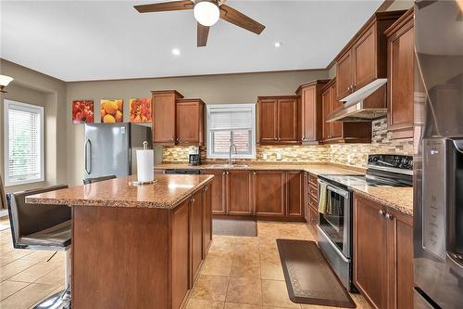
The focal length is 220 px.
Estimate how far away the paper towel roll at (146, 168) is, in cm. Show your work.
Endpoints: (144, 149), (145, 182)
Real size ≈ 29.7 cm
Size in the image = √((145 − 144)² + (182 − 149)²) = 33 px
Distance = focal length × real size ÷ size in the image = 220 × 29.7 ÷ 33 = 198.0 cm
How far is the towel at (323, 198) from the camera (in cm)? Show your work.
Endpoints: (323, 182), (322, 213)
Real size ≈ 36.8 cm
Size in the image = √((323 − 322)² + (213 − 182)²) = 31 px
Distance = focal length × real size ÷ size in the image = 220 × 36.8 ÷ 31 = 261.2 cm
